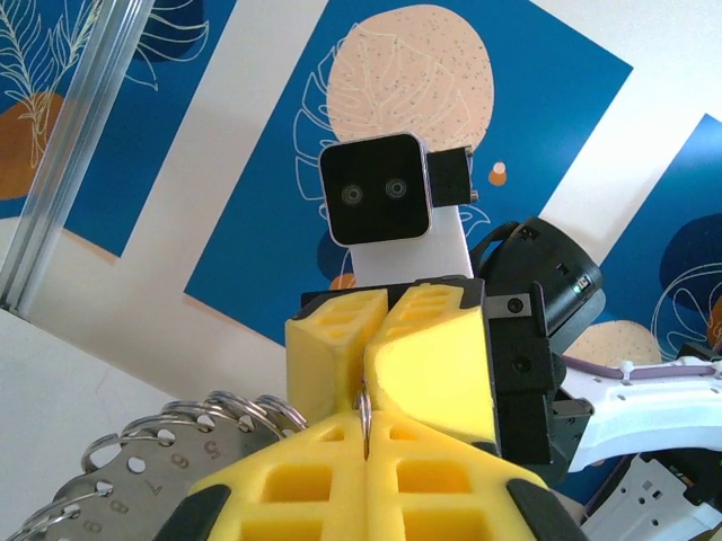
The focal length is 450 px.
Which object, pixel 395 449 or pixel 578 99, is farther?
pixel 578 99

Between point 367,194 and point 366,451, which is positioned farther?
point 367,194

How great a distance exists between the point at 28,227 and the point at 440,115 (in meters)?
0.633

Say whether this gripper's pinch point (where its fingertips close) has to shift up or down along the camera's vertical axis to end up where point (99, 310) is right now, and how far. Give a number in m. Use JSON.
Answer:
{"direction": "down", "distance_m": 0.031}

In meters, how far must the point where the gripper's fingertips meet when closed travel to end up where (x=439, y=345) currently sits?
0.025

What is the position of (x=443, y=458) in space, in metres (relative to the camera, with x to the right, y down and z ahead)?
(0.013, 0.030, 0.071)

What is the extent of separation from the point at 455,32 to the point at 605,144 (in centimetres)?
27.0

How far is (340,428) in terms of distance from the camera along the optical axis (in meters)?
0.083

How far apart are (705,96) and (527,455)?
70.0 cm

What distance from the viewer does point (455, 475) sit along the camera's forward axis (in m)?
0.071

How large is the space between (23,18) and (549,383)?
64.0 centimetres

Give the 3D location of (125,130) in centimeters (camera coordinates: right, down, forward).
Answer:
(-35.0, -20.7, 65.2)

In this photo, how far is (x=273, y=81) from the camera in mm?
633

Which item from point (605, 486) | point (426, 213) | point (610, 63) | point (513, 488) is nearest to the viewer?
point (513, 488)

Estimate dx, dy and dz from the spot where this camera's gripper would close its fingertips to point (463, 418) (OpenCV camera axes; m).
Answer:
(0.022, 0.000, 0.009)

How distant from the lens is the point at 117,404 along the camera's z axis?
0.599m

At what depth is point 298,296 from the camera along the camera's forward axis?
0.699m

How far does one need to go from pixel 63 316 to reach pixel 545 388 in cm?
78.2

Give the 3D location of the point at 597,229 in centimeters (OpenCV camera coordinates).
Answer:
(35.5, -6.1, 66.4)

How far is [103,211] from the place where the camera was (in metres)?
0.679

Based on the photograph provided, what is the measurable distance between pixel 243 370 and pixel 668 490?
57.7cm

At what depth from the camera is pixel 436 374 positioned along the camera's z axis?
0.328 feet

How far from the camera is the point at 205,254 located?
688mm

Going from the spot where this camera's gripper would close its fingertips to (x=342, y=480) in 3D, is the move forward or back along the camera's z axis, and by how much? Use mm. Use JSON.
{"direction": "back", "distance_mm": 28}

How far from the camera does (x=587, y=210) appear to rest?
658 mm

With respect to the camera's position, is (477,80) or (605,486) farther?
(605,486)

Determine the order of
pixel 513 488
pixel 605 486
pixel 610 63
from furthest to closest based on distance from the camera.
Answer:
pixel 605 486 → pixel 610 63 → pixel 513 488
